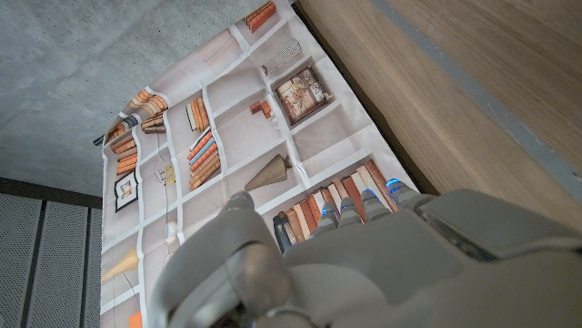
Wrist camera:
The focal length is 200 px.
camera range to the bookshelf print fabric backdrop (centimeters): 64
